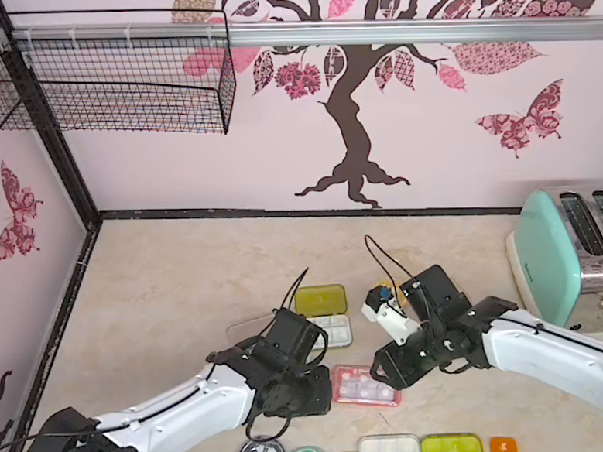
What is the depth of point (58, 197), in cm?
115.7
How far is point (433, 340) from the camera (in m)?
0.76
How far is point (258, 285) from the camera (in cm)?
111.7
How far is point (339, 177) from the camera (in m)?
1.22
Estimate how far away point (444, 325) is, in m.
0.72
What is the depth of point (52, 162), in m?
1.11
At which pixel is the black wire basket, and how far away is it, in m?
(153, 84), 0.812 m
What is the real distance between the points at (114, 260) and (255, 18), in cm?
56.1
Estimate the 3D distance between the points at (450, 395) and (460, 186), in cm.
49.7
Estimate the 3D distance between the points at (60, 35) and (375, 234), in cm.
67.6
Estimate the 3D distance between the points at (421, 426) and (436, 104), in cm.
60.4
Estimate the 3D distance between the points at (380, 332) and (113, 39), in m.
0.65
